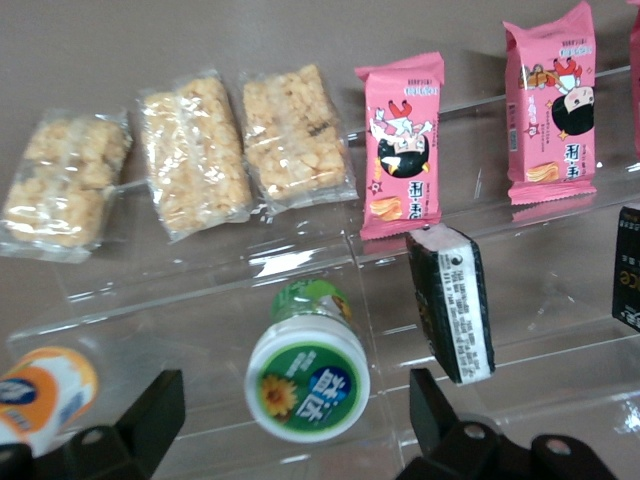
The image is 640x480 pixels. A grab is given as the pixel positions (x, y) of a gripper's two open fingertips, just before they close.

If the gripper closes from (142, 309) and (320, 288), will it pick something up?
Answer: No

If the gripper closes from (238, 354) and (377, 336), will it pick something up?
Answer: Yes

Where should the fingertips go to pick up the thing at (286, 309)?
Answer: [[235, 352], [382, 360]]

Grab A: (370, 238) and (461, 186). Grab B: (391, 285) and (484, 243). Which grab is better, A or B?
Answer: B

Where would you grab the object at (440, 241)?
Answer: [[400, 306], [488, 288]]

